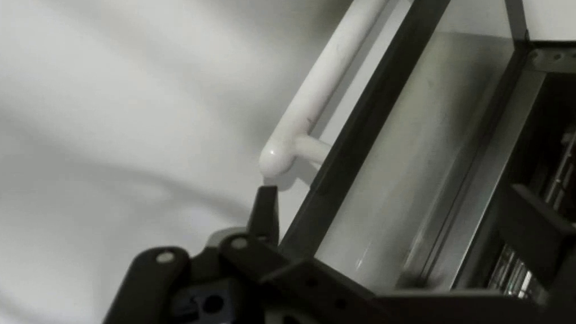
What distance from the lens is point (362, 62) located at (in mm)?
289

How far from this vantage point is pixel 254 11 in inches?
9.23

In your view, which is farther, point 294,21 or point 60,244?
point 294,21

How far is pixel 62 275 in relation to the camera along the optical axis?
203mm

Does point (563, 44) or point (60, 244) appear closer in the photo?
point (60, 244)

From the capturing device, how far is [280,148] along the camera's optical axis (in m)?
0.227

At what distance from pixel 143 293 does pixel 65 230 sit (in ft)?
0.408

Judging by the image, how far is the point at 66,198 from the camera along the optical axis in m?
0.197

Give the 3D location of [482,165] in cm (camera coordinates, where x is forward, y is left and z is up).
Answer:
(35.2, -16.9, -0.3)

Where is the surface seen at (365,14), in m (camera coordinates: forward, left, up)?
(0.251, -0.048, 0.091)

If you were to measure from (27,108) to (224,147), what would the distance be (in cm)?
9.4

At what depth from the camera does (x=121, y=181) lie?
21.0cm

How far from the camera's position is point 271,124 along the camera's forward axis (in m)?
0.255

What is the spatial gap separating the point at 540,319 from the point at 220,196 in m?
0.189

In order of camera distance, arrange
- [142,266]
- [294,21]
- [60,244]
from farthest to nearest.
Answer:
1. [294,21]
2. [60,244]
3. [142,266]

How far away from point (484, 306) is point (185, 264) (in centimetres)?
7.2

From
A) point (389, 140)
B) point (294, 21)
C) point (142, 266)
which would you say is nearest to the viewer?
point (142, 266)

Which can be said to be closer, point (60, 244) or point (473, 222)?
point (60, 244)

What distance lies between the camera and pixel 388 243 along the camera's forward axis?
342mm

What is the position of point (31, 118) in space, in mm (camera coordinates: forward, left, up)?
(183, 109, 19)

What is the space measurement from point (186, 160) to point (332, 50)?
0.350ft

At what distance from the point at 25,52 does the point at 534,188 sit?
0.376 metres

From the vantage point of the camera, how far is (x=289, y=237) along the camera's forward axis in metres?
0.204
